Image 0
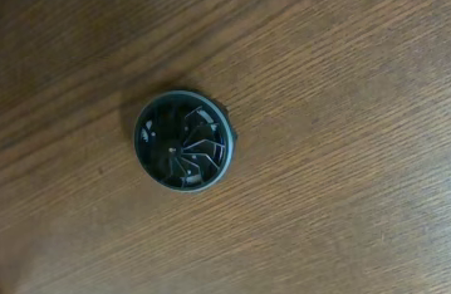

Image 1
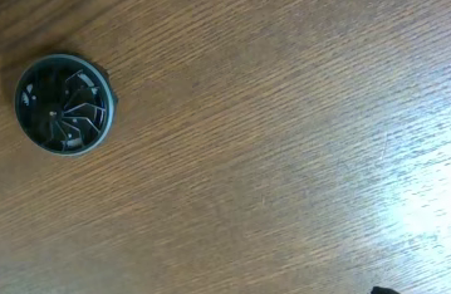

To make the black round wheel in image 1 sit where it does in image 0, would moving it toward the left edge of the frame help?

no

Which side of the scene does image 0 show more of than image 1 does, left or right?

left

